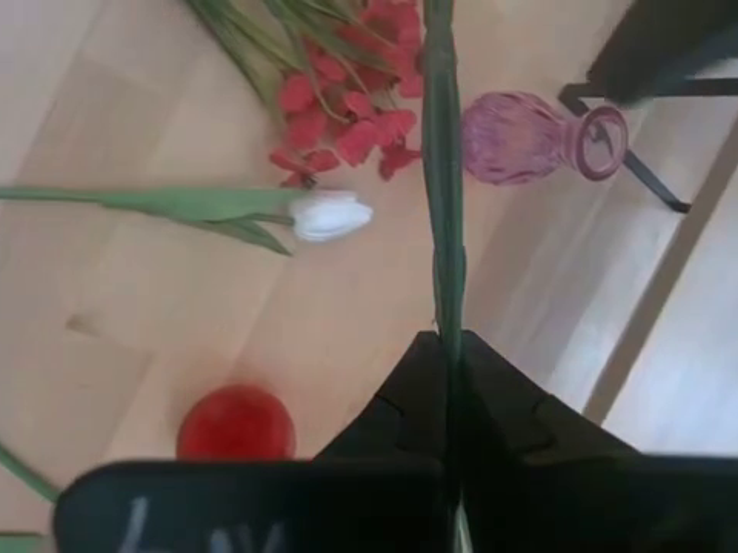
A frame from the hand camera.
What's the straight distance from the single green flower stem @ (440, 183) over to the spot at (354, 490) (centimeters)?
about 7.0 centimeters
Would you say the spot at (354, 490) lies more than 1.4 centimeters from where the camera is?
yes
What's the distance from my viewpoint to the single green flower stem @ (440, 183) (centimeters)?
about 9.4 centimeters
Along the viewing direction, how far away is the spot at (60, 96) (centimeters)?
about 23.1 centimeters
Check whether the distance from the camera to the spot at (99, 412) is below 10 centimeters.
no
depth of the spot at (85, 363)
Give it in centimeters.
about 26.9 centimeters
